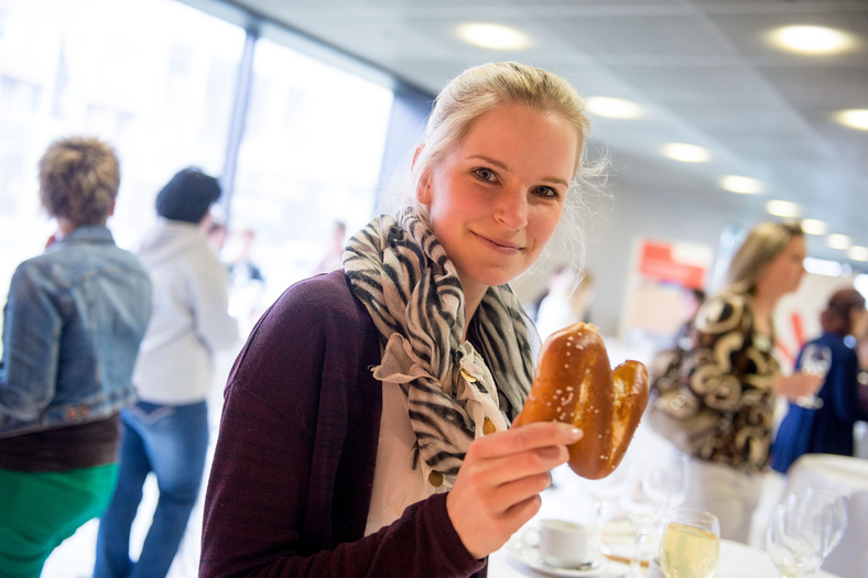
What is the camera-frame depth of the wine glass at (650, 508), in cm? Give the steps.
Opposite edges: (688, 465), (630, 572)
Real size across the view ≈ 25.6 cm
Size in the image = sqrt((688 - 630)^2 + (572 - 465)^2) = 122 px
Focal length ≈ 710 px
Depth = focal length * real size / size in the image = 710 * 25.6 / 122 = 149.0 cm
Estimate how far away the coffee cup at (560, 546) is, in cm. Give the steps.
Opposite edges: (537, 544), (588, 544)
Real size across the view ≈ 10.1 cm
Size in the image = 588 - 537 = 51 px
Depth = focal length * real size / size in the image = 710 * 10.1 / 51 = 140.6 cm
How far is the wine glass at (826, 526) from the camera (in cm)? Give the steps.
Opposite edges: (789, 492), (829, 554)
Real size across the view ≈ 15.3 cm
Size in the image = sqrt((829 - 789)^2 + (554 - 492)^2) = 74 px
Depth = focal length * real size / size in the image = 710 * 15.3 / 74 = 146.8 cm
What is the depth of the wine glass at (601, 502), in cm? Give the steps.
Opposite edges: (628, 462), (596, 540)
Real size across the view ≈ 18.5 cm
Size in the image = sqrt((628 - 596)^2 + (540 - 462)^2) = 84 px
Depth = focal length * real size / size in the image = 710 * 18.5 / 84 = 156.4 cm
